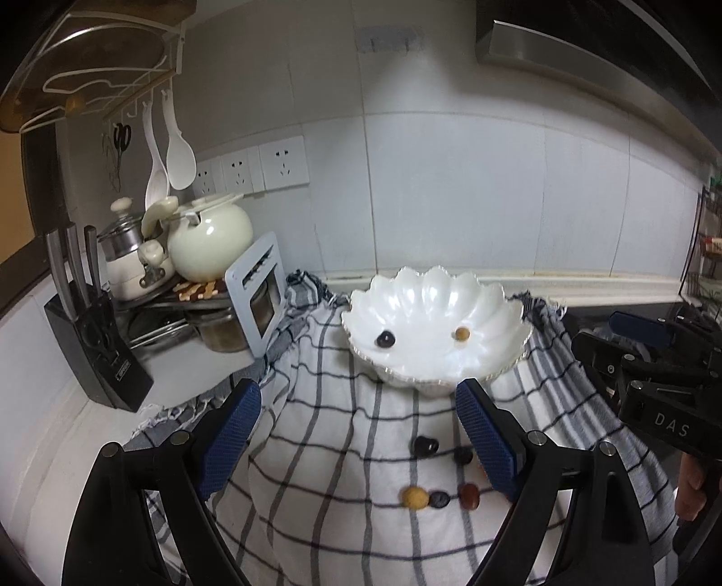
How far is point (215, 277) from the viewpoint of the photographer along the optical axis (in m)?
0.409

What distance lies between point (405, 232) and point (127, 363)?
1.837 feet

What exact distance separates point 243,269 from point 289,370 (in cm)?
16.7

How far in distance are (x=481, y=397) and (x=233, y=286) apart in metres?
0.339

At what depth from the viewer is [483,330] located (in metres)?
0.433

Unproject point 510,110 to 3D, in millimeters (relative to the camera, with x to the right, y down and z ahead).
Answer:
(266, -342, 339)

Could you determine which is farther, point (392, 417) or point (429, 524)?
point (392, 417)

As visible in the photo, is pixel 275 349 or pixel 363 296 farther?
pixel 363 296

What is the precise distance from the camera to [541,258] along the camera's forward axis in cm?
48.8

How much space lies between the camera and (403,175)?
439 millimetres

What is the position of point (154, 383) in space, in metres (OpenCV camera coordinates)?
(-0.380, 0.145, 0.402)

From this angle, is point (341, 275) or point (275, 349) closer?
point (275, 349)

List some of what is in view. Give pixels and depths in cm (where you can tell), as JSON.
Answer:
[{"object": "red date", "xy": [469, 495], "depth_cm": 21.8}, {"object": "jar", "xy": [256, 297]}, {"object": "knife block", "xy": [97, 355]}, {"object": "dark fruit", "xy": [386, 340], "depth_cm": 42.0}, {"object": "white scalloped bowl", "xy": [432, 333], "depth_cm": 44.8}, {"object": "small tan fruit", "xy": [462, 333], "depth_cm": 41.7}]

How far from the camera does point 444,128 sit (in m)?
0.382

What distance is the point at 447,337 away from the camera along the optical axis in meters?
0.435

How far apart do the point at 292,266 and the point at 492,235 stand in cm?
40.6

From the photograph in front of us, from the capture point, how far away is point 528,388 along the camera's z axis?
332 millimetres

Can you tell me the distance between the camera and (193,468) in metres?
0.060
